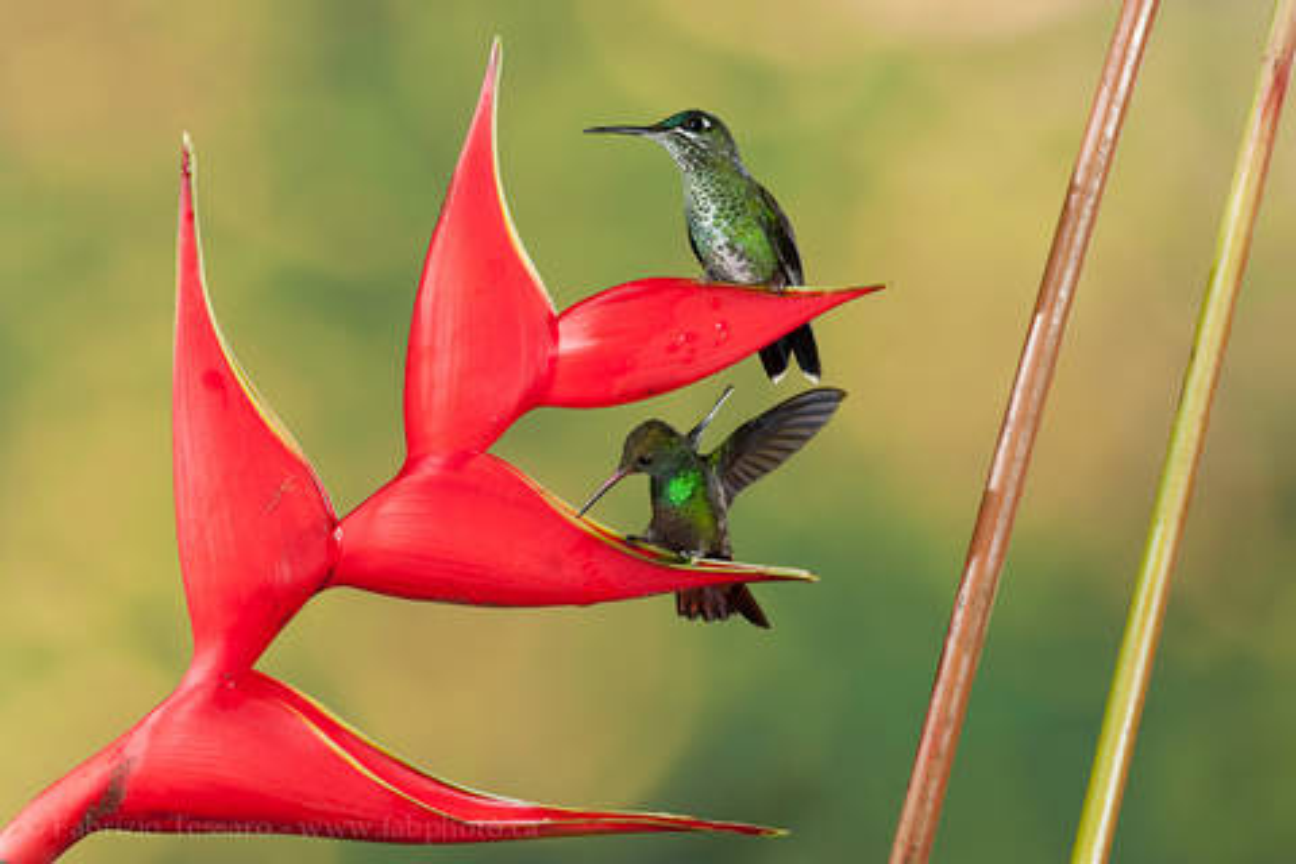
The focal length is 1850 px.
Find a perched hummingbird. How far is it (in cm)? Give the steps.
Location: (733, 222)
Edge pixels: (673, 114), (816, 379)
Span in the image = sqrt((816 - 673)**2 + (379 - 114)**2) = 301 px
Real span ~ 8.7 cm
Depth = focal length * real span / span in the image = 1850 * 8.7 / 301 = 53.5 cm
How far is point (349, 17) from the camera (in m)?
0.545
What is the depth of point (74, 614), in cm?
52.4
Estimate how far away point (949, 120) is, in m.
0.587
